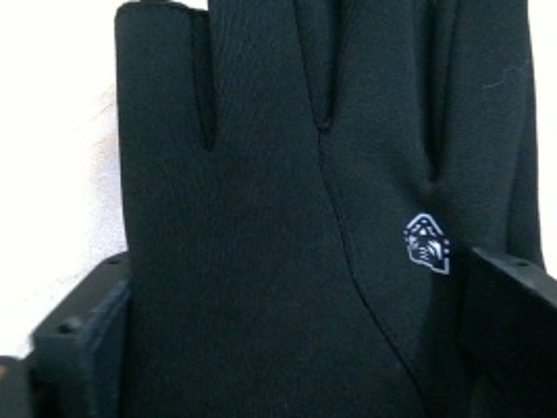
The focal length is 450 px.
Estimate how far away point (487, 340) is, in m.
0.086
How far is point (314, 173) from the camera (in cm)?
9.0
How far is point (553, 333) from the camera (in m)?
0.071
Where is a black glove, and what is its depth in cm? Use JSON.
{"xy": [329, 150], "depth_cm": 9.1}
